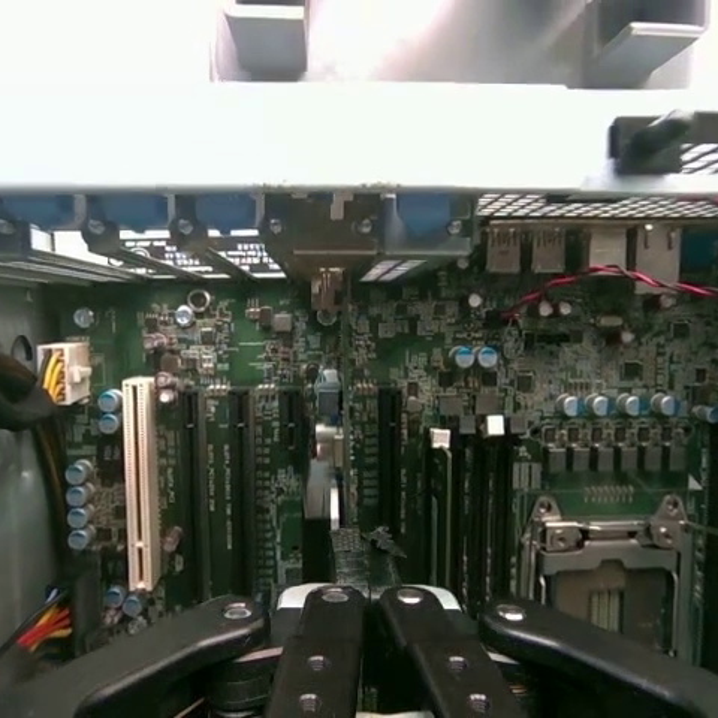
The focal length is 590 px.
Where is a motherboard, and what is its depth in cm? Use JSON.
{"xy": [503, 419], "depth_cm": 23.1}
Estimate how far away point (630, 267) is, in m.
0.218
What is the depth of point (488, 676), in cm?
8.0
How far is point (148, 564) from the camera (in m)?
0.236
